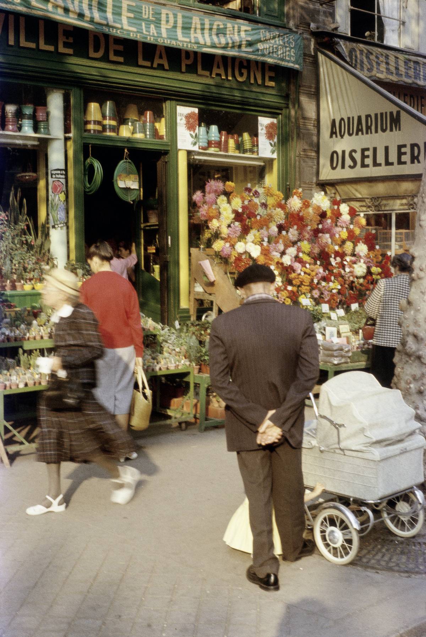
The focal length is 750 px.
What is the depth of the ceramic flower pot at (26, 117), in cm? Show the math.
Edge pixels: (27, 104), (27, 134)
Physical size: about 33.3 cm
Apparent size = 134 - 104 = 30 px
Depth = focal length * physical size / apparent size = 750 * 33.3 / 30 = 832.5 cm
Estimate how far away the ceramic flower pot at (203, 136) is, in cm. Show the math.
Edge pixels: (202, 122), (203, 150)
Physical size: about 36.6 cm
Apparent size = sqrt((203 - 202)^2 + (150 - 122)^2) = 28 px
Depth = focal length * physical size / apparent size = 750 * 36.6 / 28 = 980.4 cm
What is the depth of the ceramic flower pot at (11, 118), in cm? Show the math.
Edge pixels: (11, 103), (11, 132)
Physical size: about 30.9 cm
Apparent size = 132 - 103 = 29 px
Depth = focal length * physical size / apparent size = 750 * 30.9 / 29 = 799.1 cm
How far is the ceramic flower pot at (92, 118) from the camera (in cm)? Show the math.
Edge pixels: (93, 102), (93, 133)
Physical size: about 36.8 cm
Apparent size = 133 - 102 = 31 px
Depth = focal length * physical size / apparent size = 750 * 36.8 / 31 = 890.3 cm
